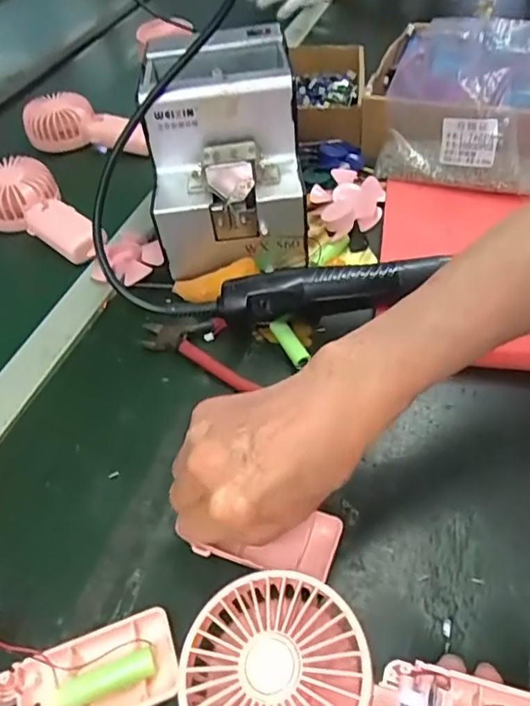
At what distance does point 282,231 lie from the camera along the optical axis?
1.487 ft

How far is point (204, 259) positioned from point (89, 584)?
0.271m

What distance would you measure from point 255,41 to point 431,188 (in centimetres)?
20.5

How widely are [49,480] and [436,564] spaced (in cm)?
25.8

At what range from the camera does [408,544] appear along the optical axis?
1.067ft

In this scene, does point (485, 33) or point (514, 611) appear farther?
point (485, 33)

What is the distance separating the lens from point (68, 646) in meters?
0.292

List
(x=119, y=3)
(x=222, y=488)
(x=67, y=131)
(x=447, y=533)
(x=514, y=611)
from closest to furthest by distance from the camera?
(x=222, y=488)
(x=514, y=611)
(x=447, y=533)
(x=67, y=131)
(x=119, y=3)

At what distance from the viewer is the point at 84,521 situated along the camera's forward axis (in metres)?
0.353

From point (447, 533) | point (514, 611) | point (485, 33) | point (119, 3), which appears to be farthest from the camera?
point (119, 3)

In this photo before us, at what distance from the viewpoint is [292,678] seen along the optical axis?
0.797 feet

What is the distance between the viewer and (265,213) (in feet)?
1.452

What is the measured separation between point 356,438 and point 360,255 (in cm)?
25.1

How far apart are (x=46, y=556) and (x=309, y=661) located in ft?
0.604

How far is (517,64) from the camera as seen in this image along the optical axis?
0.462m

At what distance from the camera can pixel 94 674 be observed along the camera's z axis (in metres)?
0.283

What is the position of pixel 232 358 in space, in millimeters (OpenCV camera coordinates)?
(-27, 4, 451)

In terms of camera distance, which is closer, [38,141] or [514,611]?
[514,611]

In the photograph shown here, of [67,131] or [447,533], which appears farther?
[67,131]

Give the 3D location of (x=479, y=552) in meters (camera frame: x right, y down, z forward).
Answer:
(0.125, 0.116, 0.317)

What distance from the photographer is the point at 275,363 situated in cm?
43.3

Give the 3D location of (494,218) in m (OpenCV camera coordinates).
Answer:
(0.205, -0.120, 0.484)

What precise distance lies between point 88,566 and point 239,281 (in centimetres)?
22.5
